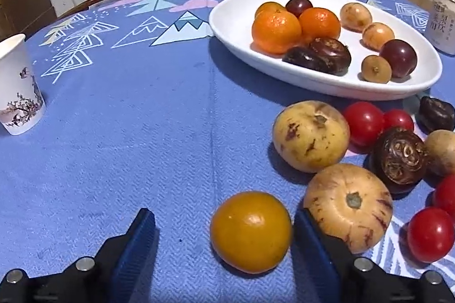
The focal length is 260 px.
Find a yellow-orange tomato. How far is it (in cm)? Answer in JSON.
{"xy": [250, 229], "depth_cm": 9.9}
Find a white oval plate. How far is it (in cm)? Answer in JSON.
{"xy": [231, 18], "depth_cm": 26.7}
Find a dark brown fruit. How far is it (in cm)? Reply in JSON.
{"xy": [400, 153], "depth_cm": 12.5}
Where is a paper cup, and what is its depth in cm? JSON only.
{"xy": [13, 105], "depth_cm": 17.8}
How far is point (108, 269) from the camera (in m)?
0.07
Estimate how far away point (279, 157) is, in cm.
16.1
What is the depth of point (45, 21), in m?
0.92
